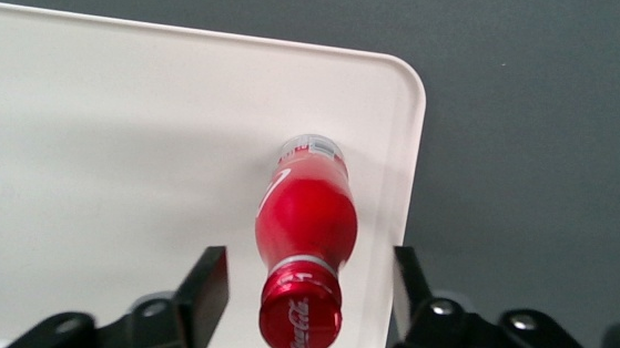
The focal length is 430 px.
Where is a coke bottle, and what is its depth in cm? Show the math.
Pixel: (304, 223)
Opposite edges: (257, 246), (354, 246)
Apparent size = 354 - 257 = 97 px
True size ~ 4.1 cm
Distance = focal length * true size / apparent size = 430 * 4.1 / 97 = 18.2 cm
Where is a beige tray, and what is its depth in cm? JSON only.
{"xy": [103, 129], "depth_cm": 29.7}
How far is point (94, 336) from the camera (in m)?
0.10
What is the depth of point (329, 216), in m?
0.18
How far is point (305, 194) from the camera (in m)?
0.18
